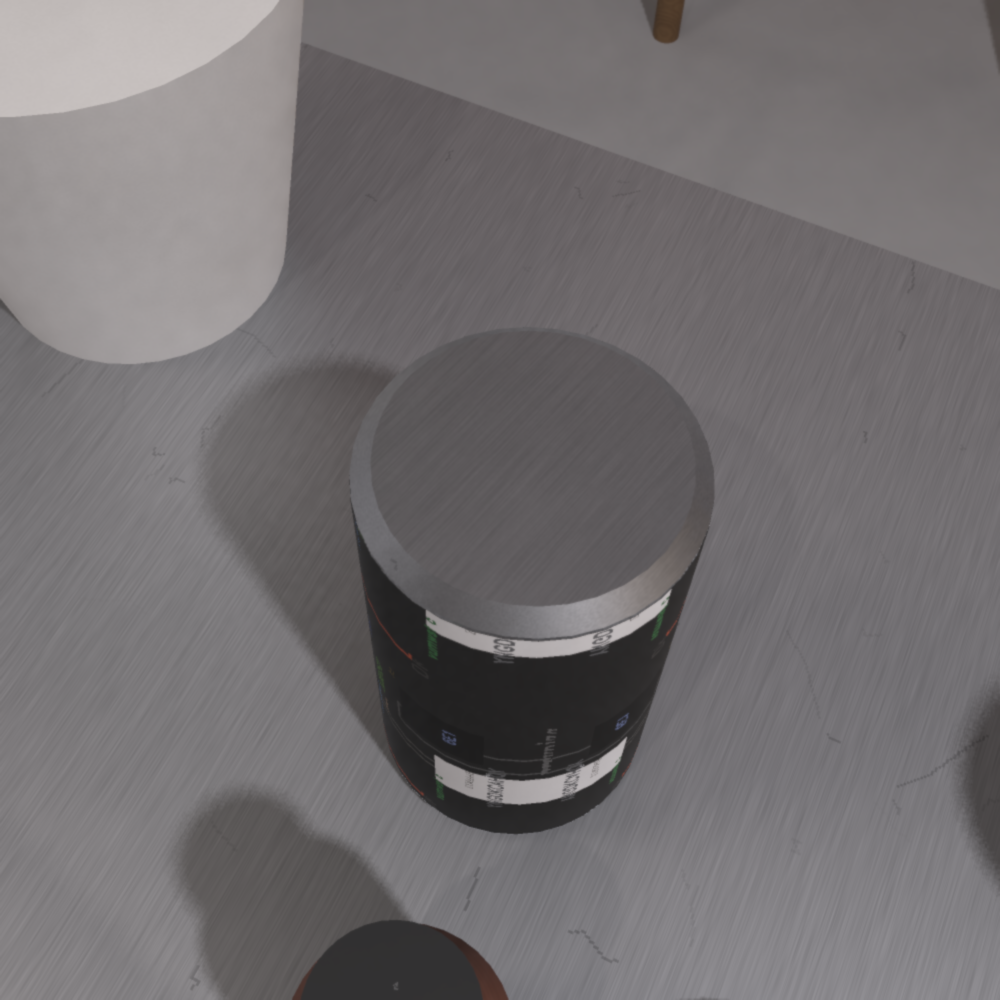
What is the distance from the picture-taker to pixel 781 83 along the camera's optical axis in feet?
4.443

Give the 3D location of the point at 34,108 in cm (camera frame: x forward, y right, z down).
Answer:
(28.5, -10.1, -8.5)

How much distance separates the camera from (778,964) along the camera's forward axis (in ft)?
1.010

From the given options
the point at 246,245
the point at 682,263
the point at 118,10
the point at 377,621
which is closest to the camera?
the point at 377,621

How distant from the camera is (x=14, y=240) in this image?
331 mm

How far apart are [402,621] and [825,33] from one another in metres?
1.321

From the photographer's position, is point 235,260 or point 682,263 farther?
point 682,263

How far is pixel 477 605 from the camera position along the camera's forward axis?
0.219m

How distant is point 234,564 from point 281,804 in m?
0.069

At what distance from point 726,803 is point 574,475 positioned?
0.433 feet

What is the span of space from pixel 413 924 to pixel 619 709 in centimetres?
6.6

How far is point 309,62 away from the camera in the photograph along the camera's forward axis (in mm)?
460

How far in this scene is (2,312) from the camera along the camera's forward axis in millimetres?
401

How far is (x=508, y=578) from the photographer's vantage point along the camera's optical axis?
0.221 meters

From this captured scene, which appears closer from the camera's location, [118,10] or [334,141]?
[118,10]

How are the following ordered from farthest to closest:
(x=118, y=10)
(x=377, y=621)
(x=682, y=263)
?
(x=682, y=263)
(x=118, y=10)
(x=377, y=621)

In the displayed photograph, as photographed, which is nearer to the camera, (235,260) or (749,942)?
(749,942)

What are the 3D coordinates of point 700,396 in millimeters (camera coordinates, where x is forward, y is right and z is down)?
(391, 60, -31)

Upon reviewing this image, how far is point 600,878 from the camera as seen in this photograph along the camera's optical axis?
31.7 cm

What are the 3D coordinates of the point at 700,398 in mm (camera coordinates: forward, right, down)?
(390, 60, -30)

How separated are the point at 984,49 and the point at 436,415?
134.6cm

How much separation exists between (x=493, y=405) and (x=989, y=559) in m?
0.189

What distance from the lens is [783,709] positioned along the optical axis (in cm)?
34.0
